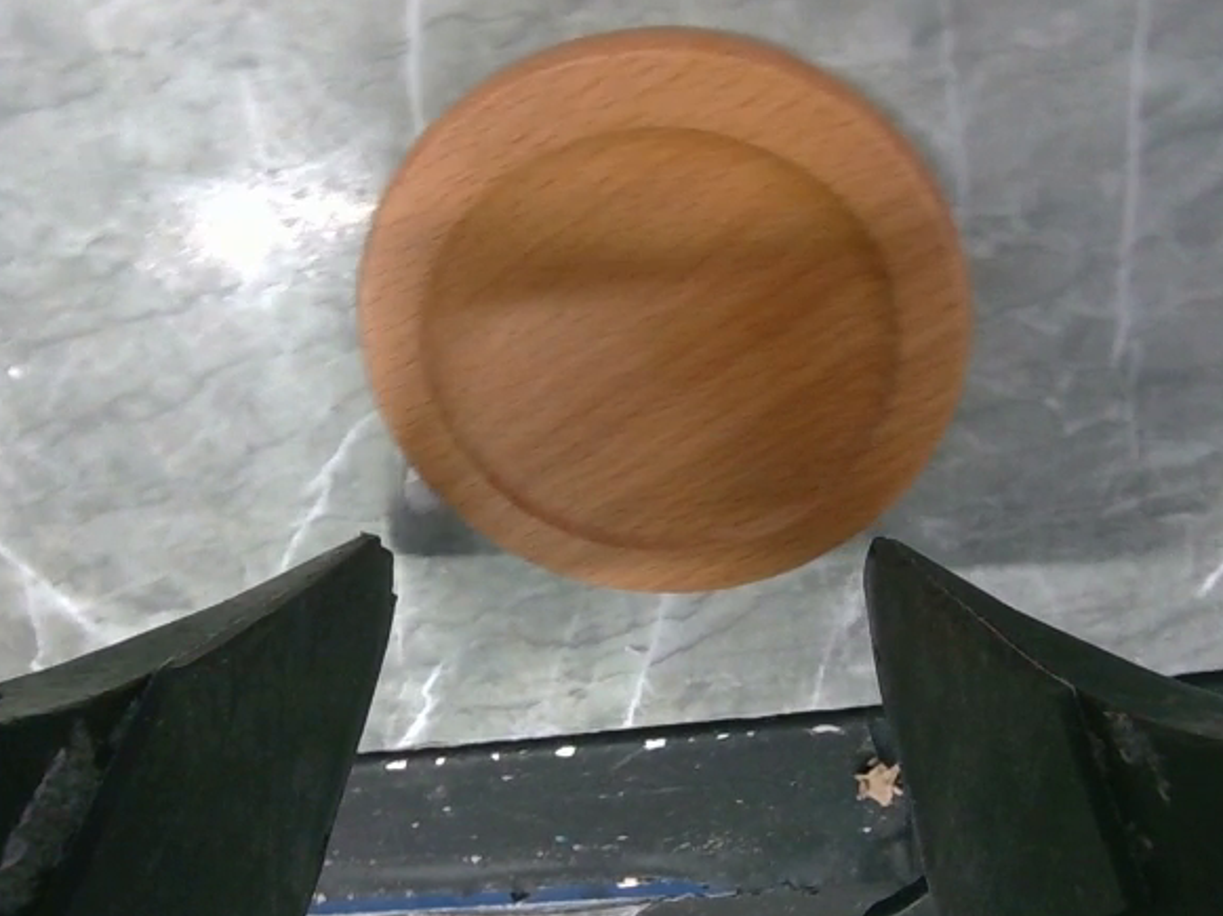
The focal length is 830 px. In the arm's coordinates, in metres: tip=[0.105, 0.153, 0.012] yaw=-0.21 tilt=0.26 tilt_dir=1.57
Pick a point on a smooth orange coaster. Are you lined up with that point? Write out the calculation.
Smooth orange coaster: at (668, 297)
Spot straight below the gripper: (628, 553)
Gap right in the image ~ 0.008 m
Gap up in the image ~ 0.051 m
Image right, in the arm's axes = (cos(yaw), sin(yaw)) = (cos(-0.21), sin(-0.21)) = (0.978, -0.208)
Image up, in the arm's axes = (-sin(yaw), cos(yaw)) = (0.208, 0.978)
Move = gap right * image right + gap up * image up = 0.008 * (0.978, -0.208) + 0.051 * (0.208, 0.978) = (0.018, 0.048) m
Target = tip + move = (0.105, 0.153) + (0.018, 0.048) = (0.123, 0.201) m
Length of the move = sqrt(0.018**2 + 0.048**2) = 0.051 m
Lined up (within 0.02 m)? 0.051 >= 0.02, so no
